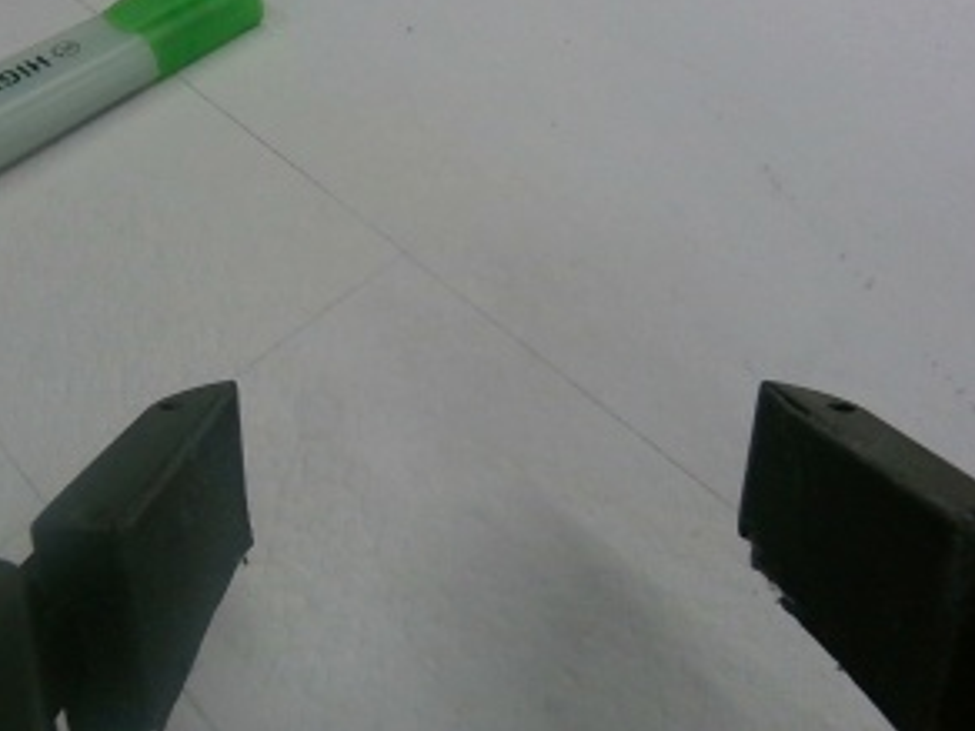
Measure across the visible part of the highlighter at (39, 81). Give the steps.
True span: about 2.3 cm
Opposite edges: (24, 51), (64, 131)
Span in pixels = sqrt((64 - 24)^2 + (131 - 51)^2) = 89 px
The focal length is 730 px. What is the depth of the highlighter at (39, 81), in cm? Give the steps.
Depth = focal length * true span / span in pixels = 730 * 2.3 / 89 = 18.9 cm
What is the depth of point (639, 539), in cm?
13.6
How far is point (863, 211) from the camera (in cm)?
18.2
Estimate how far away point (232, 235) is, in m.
0.17
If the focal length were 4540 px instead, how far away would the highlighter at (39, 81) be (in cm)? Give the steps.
Depth = focal length * true span / span in pixels = 4540 * 2.3 / 89 = 117.3 cm
